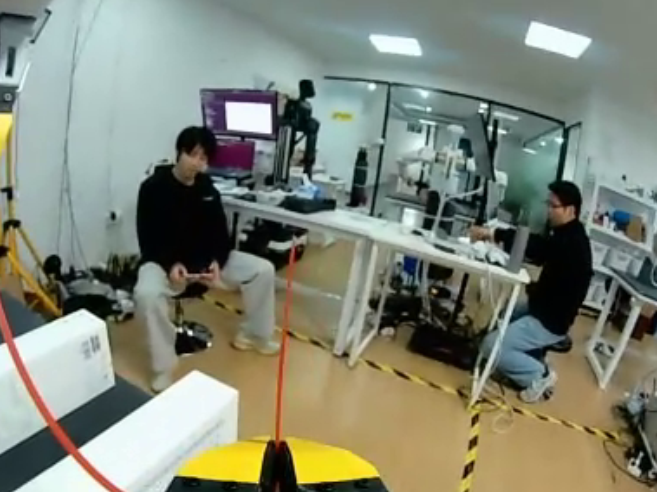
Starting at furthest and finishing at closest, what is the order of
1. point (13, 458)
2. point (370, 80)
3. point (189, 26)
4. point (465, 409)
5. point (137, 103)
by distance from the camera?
point (370, 80) → point (189, 26) → point (137, 103) → point (465, 409) → point (13, 458)

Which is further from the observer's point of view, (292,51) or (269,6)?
(292,51)

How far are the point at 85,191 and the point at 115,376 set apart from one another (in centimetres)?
250.1

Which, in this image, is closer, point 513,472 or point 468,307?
point 513,472

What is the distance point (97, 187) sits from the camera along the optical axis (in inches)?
96.70

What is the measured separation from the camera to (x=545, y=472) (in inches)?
49.46

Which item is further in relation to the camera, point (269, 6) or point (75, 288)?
point (269, 6)

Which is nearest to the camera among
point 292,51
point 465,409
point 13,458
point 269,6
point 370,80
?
point 13,458

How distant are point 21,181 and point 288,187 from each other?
1.854 meters

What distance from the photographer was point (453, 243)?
5.641 feet

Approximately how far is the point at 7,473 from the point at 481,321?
10.131ft

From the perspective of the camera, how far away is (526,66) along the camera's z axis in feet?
11.753

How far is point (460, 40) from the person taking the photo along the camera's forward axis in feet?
11.513

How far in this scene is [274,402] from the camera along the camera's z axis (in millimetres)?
1552

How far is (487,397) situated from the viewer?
1809mm

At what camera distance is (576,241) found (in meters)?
1.634

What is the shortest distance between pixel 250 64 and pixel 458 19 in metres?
2.462

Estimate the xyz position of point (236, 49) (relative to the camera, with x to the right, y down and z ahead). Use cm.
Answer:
(-97.2, -229.8, 369.6)

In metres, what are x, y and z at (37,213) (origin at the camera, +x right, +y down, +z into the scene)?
(-2.009, -0.284, 1.961)

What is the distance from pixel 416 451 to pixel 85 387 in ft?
4.607

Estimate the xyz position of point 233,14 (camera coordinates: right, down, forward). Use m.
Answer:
(-0.967, -2.663, 3.456)

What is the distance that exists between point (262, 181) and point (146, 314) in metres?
2.056

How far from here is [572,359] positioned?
7.752 feet
